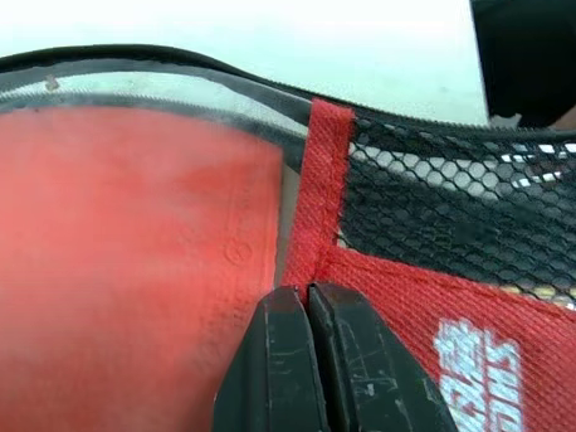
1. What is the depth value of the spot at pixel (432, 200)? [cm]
12.5 centimeters.
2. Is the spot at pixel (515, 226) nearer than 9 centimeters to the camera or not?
No.
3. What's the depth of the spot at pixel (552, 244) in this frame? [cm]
11.9 centimeters.
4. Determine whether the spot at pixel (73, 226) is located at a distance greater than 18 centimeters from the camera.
No.
